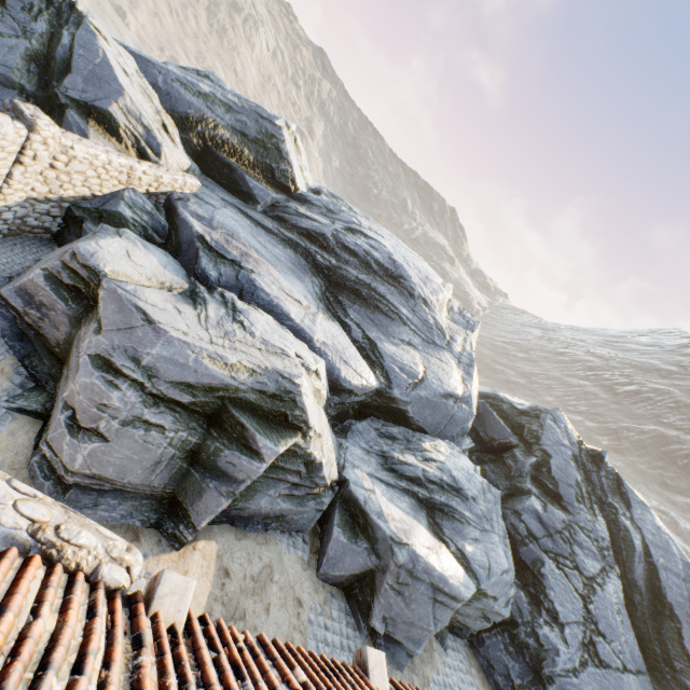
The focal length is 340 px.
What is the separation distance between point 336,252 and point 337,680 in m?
14.2

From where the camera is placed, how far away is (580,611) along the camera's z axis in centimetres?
1166

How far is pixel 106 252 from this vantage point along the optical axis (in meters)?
7.45

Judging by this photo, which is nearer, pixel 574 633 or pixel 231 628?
pixel 231 628

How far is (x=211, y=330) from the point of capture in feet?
24.0

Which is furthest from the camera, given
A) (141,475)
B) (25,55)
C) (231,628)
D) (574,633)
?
(574,633)

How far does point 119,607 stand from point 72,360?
498 centimetres

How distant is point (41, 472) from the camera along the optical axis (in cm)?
576

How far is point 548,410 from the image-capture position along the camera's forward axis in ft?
59.4

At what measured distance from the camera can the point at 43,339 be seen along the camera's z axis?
23.1ft

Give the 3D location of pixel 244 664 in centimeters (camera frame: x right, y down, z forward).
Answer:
(-94, 299, 323)

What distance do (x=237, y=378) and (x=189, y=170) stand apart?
444 inches

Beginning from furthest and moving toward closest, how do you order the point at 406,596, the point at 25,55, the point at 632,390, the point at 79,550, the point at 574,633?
the point at 632,390 → the point at 574,633 → the point at 25,55 → the point at 406,596 → the point at 79,550

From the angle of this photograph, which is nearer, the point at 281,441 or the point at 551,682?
the point at 281,441

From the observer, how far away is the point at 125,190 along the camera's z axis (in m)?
10.4

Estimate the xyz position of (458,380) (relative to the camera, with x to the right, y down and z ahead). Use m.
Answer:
(4.88, 1.50, 14.81)

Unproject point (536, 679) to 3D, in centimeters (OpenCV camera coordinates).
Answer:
(589, 1030, 1062)

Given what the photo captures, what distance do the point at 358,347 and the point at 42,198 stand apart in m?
9.98

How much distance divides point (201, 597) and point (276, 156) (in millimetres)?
17556

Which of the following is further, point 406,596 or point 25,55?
point 25,55

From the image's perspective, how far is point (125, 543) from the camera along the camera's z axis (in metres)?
3.46

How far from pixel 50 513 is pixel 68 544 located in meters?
0.35

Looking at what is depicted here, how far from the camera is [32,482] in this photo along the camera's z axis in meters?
5.77
